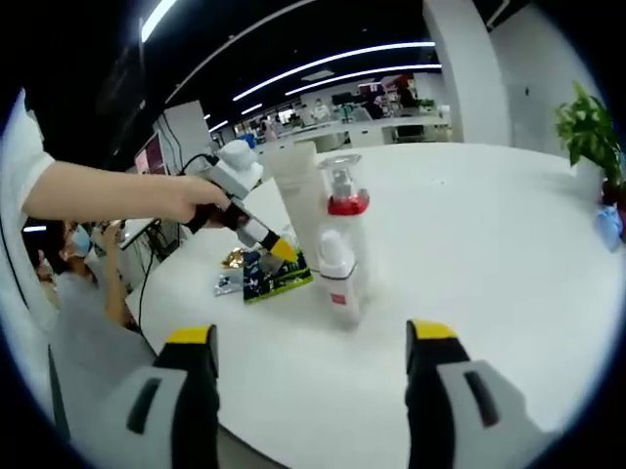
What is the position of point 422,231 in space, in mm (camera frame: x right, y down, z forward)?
(189, -4, 315)

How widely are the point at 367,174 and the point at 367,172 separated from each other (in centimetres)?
2.5

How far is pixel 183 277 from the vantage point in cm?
39.8

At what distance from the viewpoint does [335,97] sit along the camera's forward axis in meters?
4.413

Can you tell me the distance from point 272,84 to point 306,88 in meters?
0.956

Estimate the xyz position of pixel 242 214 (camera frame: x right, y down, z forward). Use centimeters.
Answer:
(-9.8, -2.7, 27.9)

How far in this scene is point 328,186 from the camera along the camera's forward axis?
0.192 m

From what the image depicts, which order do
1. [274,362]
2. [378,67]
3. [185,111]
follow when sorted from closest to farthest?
[274,362]
[185,111]
[378,67]

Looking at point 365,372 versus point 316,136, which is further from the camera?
point 316,136

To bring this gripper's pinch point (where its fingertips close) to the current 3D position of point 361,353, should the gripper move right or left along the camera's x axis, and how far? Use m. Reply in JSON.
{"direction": "right", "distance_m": 0.040}

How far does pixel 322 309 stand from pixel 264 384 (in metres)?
0.117

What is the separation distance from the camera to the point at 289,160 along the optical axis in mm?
194

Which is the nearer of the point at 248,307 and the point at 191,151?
the point at 248,307

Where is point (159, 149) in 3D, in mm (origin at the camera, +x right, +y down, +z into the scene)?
(-491, -275, 489)

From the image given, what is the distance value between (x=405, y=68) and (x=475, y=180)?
587.9cm

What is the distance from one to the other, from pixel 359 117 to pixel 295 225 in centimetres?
359.3

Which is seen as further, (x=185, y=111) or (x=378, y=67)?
(x=378, y=67)

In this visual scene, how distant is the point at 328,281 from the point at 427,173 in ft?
1.693

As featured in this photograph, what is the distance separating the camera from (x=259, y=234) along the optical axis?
0.289 metres

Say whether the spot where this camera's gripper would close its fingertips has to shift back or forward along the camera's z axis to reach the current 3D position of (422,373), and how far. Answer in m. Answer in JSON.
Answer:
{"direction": "back", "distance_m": 0.071}

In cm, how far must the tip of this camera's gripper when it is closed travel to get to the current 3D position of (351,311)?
7.5

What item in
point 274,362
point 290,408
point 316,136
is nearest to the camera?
point 290,408

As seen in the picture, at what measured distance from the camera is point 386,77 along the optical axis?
413.1 centimetres

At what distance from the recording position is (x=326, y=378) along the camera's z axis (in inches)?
6.48

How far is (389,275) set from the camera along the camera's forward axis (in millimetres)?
258

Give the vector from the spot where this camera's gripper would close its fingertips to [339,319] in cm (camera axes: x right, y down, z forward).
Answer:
(2.2, 4.5, 9.6)

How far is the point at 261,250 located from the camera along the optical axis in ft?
1.280
